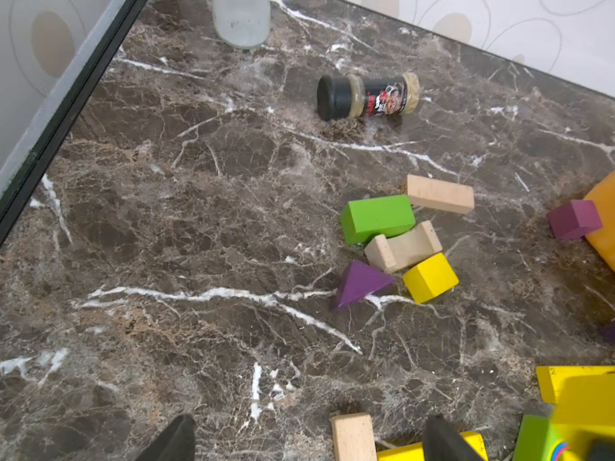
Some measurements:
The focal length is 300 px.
To narrow the gap between the yellow block at (431, 278) and the cube at (575, 219) by nudging only the cube at (575, 219), which side of the cube at (575, 219) do you touch, right or left, in the camera's view?
right
Tap the yellow block at (431, 278) on its side nearest the cube at (575, 219). Does it scoot right or left as the camera sees it?
left
